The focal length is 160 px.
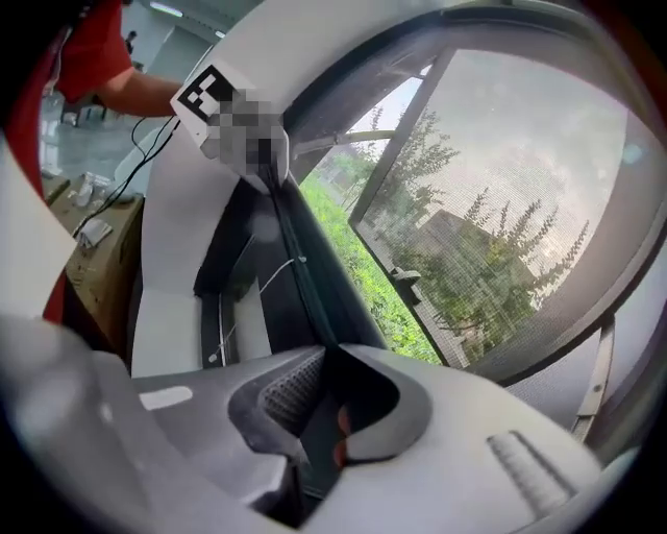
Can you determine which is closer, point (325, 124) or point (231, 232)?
point (325, 124)

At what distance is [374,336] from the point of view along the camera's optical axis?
10.7 centimetres

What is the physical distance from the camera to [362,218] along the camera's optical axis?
1.860 feet

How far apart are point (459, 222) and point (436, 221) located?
0.06 meters

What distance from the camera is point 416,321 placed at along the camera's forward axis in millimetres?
379

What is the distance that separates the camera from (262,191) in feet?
0.71

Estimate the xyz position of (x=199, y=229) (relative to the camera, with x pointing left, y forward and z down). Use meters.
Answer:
(0.425, 0.417, -0.120)

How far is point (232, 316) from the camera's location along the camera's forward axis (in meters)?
0.64

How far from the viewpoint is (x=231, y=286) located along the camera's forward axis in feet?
2.12

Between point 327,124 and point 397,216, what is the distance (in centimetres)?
33.1

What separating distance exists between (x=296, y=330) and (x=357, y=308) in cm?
5.6

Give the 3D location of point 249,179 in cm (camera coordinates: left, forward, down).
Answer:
(11.9, 19.8, -12.6)

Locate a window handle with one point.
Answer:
(404,280)

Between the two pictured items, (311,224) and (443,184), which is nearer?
(311,224)

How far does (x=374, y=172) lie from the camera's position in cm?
48.9

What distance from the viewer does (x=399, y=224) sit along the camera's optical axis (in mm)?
457

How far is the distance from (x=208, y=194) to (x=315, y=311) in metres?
0.47

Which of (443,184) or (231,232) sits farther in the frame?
(231,232)
